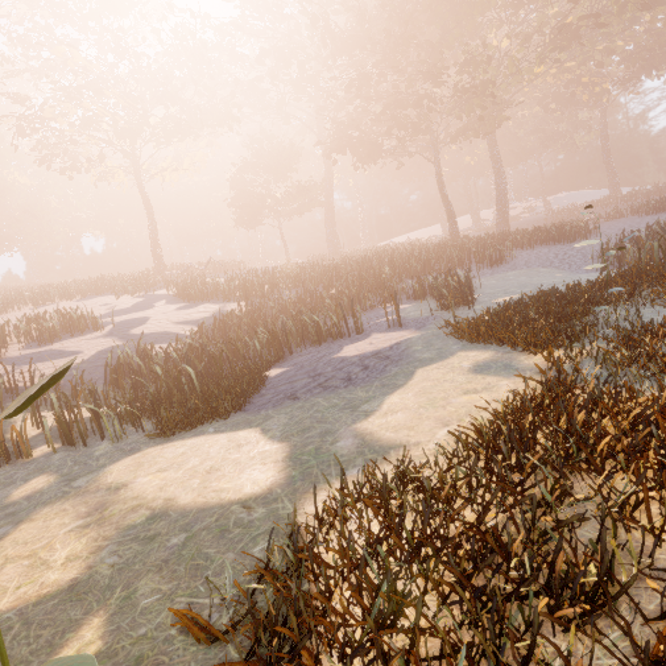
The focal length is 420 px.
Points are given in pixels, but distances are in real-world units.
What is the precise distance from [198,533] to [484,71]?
3422 centimetres

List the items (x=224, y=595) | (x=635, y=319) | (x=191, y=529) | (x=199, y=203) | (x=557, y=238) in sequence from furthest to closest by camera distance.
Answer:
(x=199, y=203) → (x=557, y=238) → (x=635, y=319) → (x=191, y=529) → (x=224, y=595)

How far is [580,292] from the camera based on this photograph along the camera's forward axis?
1071 cm

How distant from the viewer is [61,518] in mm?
5640

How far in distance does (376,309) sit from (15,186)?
201 ft

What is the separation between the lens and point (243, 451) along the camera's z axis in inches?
255

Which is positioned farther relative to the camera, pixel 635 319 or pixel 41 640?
pixel 635 319

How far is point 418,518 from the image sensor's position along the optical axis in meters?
3.92

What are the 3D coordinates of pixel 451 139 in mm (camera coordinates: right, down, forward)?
(10536, -17343, 38599)

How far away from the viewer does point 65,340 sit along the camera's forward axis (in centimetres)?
1841

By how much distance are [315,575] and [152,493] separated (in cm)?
357

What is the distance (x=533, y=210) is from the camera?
7293 centimetres

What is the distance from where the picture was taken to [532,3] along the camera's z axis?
115ft

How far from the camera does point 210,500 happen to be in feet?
17.0

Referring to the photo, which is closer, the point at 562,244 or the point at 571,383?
the point at 571,383

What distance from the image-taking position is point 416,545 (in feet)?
10.9

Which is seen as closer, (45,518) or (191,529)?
(191,529)

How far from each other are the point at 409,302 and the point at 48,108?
95.0 feet

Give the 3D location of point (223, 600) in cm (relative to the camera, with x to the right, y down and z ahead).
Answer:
(-83, 203, 313)

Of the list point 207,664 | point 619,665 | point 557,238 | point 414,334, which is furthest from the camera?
point 557,238

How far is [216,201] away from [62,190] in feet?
115

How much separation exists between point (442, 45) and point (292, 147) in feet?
52.3

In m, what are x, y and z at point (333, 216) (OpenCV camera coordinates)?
(-0.12, -12.88, 47.20)
